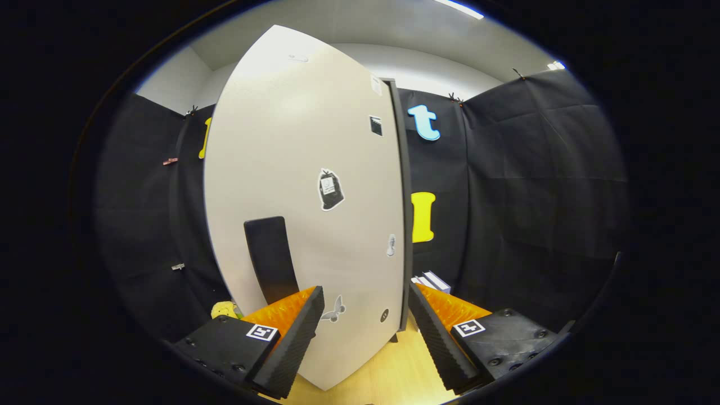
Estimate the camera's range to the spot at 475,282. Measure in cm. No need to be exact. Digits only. 95
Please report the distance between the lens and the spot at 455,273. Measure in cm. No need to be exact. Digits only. 107
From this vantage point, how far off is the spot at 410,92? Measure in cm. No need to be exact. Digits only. 89
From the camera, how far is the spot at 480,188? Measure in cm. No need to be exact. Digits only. 96
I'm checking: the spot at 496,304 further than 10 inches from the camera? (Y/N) Y
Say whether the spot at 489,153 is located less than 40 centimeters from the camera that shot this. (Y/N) N
